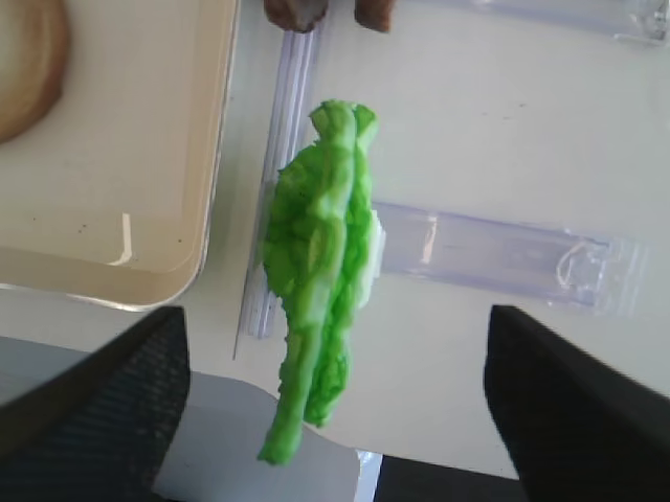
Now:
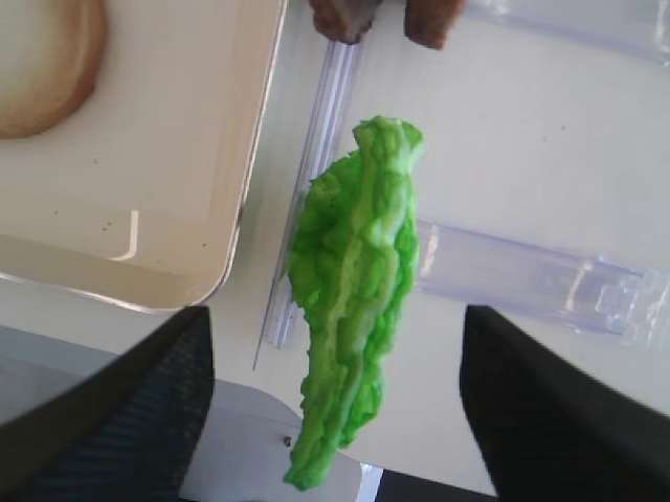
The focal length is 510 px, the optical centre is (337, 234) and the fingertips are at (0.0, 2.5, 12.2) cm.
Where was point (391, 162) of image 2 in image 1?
[335, 138]
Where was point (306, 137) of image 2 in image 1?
[269, 128]
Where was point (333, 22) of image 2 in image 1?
[282, 10]
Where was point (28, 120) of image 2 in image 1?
out of view
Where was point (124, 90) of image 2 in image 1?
[90, 92]
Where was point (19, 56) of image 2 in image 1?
out of view
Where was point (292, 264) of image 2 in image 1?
[267, 254]
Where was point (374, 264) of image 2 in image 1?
[327, 238]
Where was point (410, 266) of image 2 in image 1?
[365, 239]
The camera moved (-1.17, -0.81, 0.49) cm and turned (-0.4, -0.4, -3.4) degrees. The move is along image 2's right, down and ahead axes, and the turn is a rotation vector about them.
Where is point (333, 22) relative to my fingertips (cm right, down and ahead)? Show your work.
In image 1: (282, 10)
Lens distortion: small
Corrected for the turn = (282, 10) rotated by (0.4, 0.4, 3.4) degrees = (299, 3)
Disparity in x = 299 - 333 = -34 px
Pixels from centre = 299 - 337 = -38 px
Depth = (focal length * move right - pixels from centre * move ahead) / disparity = (510 * (-1.17) - (-38) * 0.49) / (-34) = (-596.7 - (-18.62)) / (-34) = -578.08 / (-34) = 17.0 cm
Right of the camera = (x - centre x) * depth / focal length = (333 - 337) * 17.0 / 510 = -0.1 cm
Down from the camera = (y - centre y) * depth / focal length = (22 - 234) * 17.0 / 510 = -7.1 cm
Offset = (right, down, depth) - fingertips = (-0.1, -7.1, 17.0) - (0.0, 2.5, 12.2) = (-0.1, -9.6, 4.8) cm
Would the fingertips close on that exact spot? no
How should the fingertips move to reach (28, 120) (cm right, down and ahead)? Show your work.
In image 1: out of view, so can't triangulate
Depth by eye ~ 21.8 cm
Right of the camera = (x - centre x) * depth / focal length = (28 - 337) * 21.8 / 510 = -13.2 cm
Down from the camera = (y - centre y) * depth / focal length = (120 - 234) * 21.8 / 510 = -4.9 cm
Offset = (right, down, depth) - fingertips = (-13.2, -4.9, 21.8) - (0.0, 2.5, 12.2) = (-13.2, -7.4, 9.6) cm
Would the fingertips close on that exact spot? no
